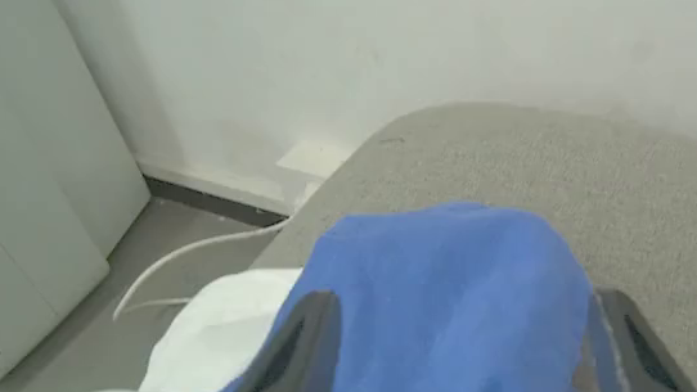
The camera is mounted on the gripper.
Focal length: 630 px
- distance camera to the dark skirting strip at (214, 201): 1.02 meters
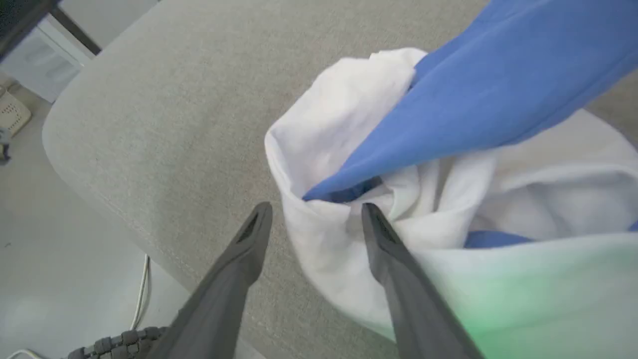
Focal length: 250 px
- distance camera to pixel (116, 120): 0.25 meters
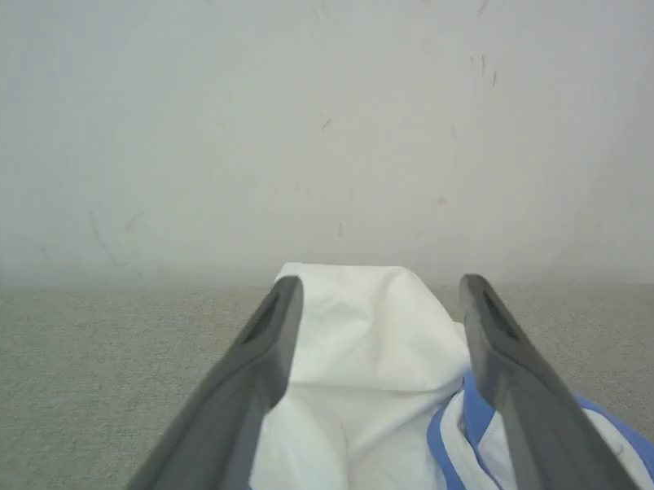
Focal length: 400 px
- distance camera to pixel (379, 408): 0.26 meters
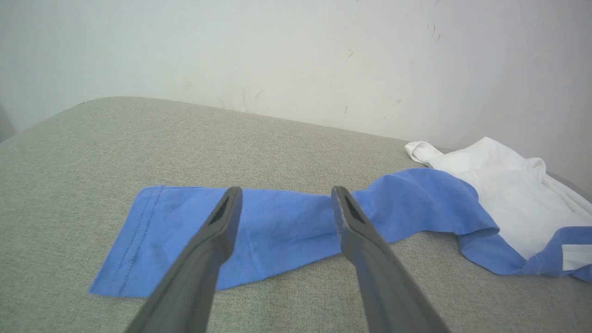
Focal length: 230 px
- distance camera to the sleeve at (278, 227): 0.20 meters
